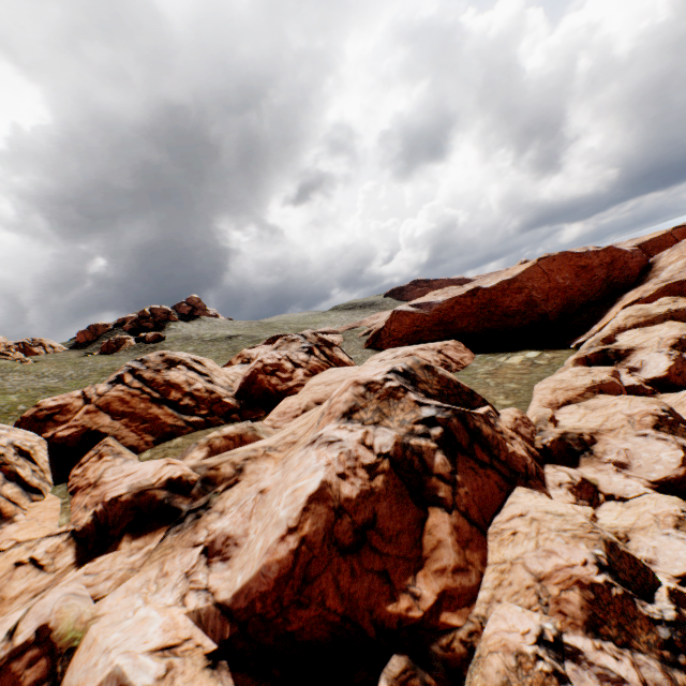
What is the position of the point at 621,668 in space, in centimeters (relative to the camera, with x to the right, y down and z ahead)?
(584, 683, 720)

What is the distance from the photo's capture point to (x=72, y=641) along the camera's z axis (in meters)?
11.0

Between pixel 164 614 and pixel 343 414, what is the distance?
9.05 metres

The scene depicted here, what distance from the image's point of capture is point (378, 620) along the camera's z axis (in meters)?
9.14

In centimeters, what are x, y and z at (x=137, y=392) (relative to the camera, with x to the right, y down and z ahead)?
(-1790, 435, 2991)

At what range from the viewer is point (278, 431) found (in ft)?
86.1

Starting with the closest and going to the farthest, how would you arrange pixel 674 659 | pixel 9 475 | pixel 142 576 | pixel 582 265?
pixel 674 659 → pixel 142 576 → pixel 9 475 → pixel 582 265

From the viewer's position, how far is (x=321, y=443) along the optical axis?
13688 mm

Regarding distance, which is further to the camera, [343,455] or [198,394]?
[198,394]

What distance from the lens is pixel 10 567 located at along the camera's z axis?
1532 cm

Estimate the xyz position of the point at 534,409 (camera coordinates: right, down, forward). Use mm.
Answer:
(11322, 3964, 20297)

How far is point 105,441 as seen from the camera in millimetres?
25641

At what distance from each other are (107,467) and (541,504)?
24.9m

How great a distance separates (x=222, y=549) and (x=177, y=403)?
20071 millimetres

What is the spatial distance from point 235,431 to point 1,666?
13851 mm

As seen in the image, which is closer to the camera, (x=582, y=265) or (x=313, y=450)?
(x=313, y=450)

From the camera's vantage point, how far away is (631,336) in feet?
89.8

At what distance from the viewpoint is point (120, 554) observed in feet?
48.3

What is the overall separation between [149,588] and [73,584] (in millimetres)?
3352

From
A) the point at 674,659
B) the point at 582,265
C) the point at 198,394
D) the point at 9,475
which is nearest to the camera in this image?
the point at 674,659

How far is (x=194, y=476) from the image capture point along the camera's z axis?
58.0 feet

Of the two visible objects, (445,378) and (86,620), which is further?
(445,378)

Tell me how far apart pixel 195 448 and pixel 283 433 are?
567cm
